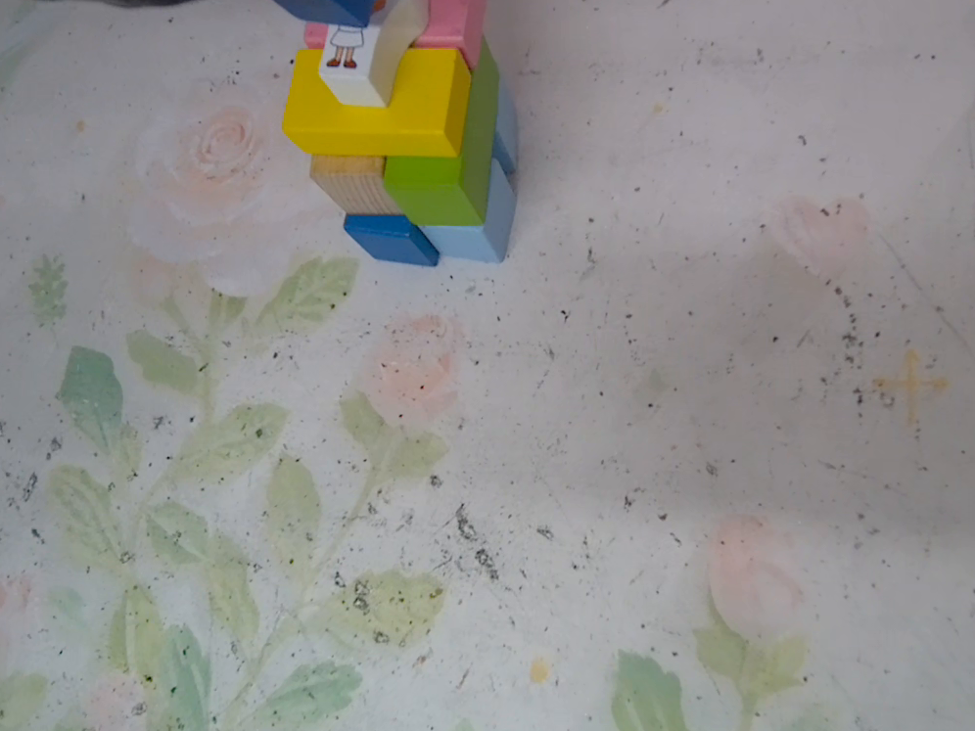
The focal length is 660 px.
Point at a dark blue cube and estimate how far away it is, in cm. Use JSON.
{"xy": [386, 235], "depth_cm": 26.5}
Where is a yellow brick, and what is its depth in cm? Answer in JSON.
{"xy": [419, 125], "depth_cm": 21.7}
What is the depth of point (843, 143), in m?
0.27
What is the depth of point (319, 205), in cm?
30.7
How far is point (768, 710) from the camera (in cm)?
23.7
